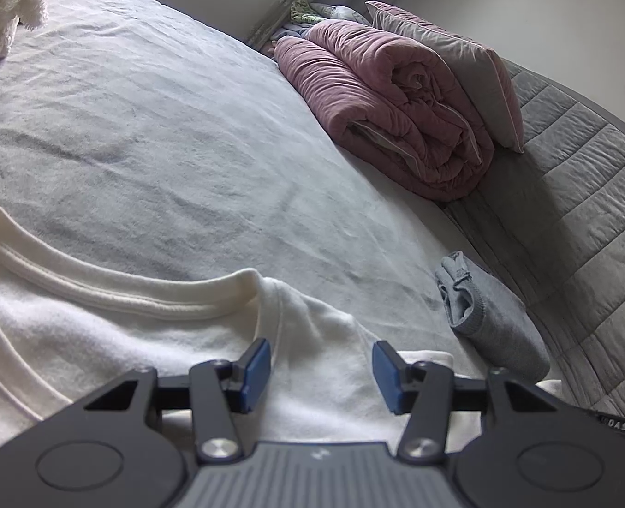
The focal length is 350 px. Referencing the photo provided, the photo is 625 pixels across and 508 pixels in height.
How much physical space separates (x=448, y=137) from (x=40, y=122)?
0.835 metres

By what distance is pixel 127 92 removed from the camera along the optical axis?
26.9cm

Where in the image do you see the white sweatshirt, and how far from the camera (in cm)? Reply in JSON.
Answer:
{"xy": [93, 324], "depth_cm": 11.3}

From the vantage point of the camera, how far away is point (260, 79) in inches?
27.31

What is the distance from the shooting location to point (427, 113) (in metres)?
0.730

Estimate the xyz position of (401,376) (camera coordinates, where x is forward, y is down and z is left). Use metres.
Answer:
(0.102, 0.039, -0.028)

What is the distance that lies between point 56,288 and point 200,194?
13.7 cm

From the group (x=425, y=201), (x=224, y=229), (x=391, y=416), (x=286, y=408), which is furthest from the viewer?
(x=425, y=201)

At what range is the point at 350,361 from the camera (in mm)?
195

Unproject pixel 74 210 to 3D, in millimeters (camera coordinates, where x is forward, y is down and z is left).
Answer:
(145, -23, 122)

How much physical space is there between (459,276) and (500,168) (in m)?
0.680

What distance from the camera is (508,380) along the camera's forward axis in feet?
0.265

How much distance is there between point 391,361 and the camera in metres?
0.114

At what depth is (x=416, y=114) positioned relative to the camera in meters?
0.726

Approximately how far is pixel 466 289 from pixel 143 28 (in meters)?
0.658

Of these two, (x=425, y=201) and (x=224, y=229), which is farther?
(x=425, y=201)

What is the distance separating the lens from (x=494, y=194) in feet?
2.884
